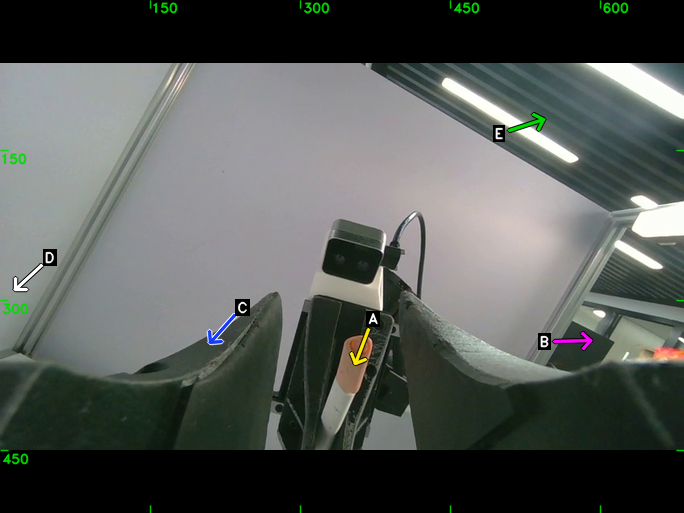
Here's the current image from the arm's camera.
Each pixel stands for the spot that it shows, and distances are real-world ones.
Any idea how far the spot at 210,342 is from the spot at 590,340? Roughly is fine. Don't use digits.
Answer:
One hundred four centimetres.
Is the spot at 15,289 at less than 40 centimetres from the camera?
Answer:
No.
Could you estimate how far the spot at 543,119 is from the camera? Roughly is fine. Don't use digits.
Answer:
Two hundred forty-three centimetres.
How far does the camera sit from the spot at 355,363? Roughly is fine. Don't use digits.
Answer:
Fifteen centimetres.
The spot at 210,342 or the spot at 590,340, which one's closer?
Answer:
The spot at 210,342.
